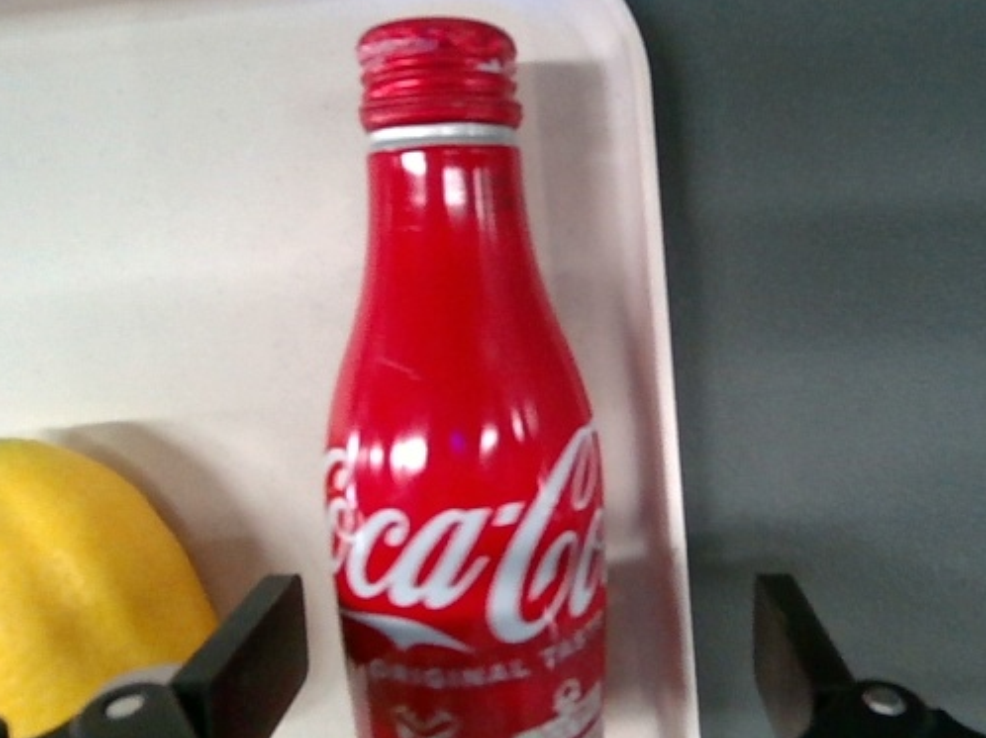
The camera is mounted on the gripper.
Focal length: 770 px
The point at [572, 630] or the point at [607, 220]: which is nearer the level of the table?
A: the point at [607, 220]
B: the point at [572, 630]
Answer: A
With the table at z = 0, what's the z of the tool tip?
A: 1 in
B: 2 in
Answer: A
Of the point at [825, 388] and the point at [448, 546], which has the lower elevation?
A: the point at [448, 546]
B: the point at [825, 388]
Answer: B
